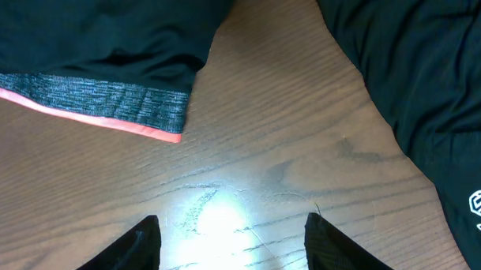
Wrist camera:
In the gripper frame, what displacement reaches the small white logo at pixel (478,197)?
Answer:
right 22.1 centimeters, down 7.0 centimeters, forward 11.6 centimeters
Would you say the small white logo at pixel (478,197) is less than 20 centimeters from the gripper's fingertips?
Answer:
no
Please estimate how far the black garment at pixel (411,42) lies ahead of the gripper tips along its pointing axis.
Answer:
around 16.7 centimeters
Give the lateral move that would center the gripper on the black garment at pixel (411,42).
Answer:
right 15.7 centimeters
